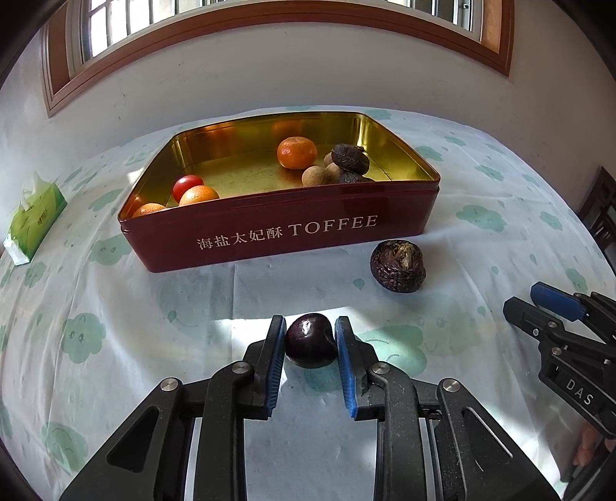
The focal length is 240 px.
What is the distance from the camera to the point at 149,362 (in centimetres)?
11.0

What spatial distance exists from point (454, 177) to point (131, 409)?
383mm

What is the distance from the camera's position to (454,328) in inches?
4.96

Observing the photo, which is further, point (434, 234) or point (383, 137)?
point (383, 137)

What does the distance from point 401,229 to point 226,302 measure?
0.134 metres

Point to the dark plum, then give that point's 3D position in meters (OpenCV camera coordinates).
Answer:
[310,339], at (0.000, 0.036, 0.103)

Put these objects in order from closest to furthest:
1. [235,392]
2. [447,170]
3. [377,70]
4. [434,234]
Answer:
1. [235,392]
2. [434,234]
3. [447,170]
4. [377,70]

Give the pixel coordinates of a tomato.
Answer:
(188, 185)

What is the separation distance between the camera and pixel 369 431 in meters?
0.092

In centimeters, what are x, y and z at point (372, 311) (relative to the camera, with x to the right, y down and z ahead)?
(3.8, 3.0, 13.6)

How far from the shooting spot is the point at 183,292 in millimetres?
144

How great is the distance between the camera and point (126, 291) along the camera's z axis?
141 millimetres

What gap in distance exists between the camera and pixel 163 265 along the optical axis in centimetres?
15.0

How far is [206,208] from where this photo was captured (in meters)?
0.125

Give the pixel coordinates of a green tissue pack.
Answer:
(34, 219)

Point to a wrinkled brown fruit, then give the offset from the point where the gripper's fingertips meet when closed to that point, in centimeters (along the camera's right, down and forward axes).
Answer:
(398, 265), offset (5.2, -3.2, 0.2)

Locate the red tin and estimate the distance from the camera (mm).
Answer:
(277, 235), 151 mm

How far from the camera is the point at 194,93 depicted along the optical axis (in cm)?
44.0

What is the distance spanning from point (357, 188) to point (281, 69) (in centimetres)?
52.7

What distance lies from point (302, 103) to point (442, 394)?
637mm

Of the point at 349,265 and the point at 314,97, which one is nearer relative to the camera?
the point at 349,265

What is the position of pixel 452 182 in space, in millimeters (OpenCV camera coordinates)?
(172, -95, 239)
